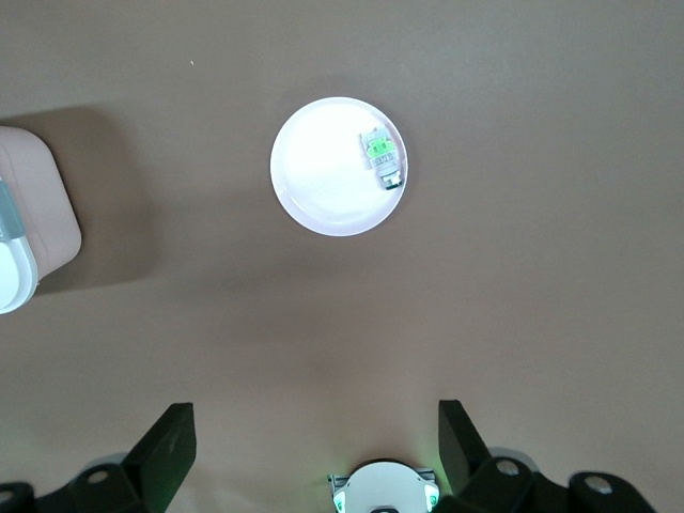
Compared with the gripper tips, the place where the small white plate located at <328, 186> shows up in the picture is higher.
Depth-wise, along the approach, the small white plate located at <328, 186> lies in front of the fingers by 42.6 centimetres.
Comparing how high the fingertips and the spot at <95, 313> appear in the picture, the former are lower.
